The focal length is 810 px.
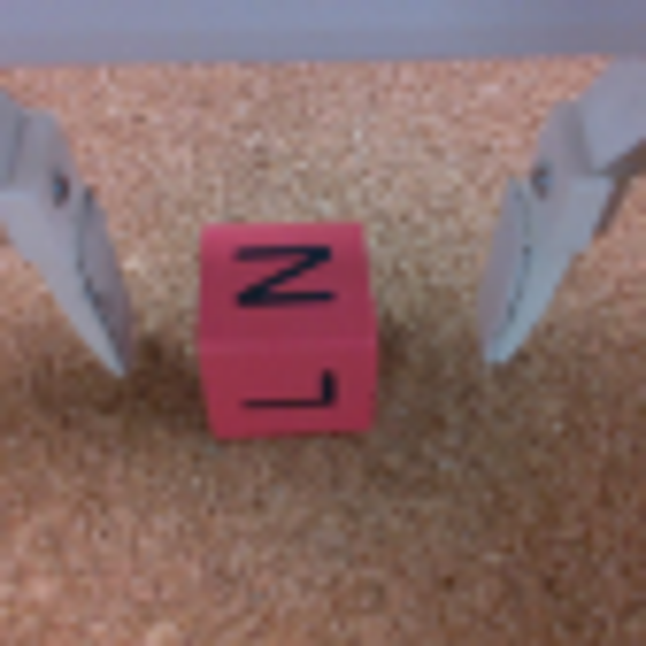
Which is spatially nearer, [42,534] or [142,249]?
[42,534]

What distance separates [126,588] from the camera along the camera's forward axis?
157mm

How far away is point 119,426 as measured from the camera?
0.583 feet

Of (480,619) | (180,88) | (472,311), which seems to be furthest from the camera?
(180,88)

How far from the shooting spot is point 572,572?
0.159 meters

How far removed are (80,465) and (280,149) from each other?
107 mm

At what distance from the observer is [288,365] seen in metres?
0.156

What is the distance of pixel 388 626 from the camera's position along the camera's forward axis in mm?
153

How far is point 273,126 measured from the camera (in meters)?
0.239

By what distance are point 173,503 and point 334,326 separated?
0.051m

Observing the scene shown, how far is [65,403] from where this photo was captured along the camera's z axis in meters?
0.181

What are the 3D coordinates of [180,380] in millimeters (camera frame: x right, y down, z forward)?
(-34, 13, 185)

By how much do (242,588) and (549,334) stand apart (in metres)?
0.093

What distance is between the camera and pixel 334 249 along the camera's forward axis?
165 mm

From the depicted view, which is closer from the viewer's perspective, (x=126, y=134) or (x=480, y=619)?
(x=480, y=619)

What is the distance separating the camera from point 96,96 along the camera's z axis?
0.245 m

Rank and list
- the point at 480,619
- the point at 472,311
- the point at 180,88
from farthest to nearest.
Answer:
the point at 180,88 > the point at 472,311 > the point at 480,619

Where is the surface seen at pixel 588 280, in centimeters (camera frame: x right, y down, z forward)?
(6.5, -1.1, 20.4)

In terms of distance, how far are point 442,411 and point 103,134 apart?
0.129 m

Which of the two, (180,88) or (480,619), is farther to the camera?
(180,88)

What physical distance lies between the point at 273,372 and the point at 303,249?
0.026 meters

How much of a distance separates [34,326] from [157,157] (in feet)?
0.209

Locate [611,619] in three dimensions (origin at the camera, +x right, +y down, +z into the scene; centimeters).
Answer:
(5.3, 5.6, 15.4)
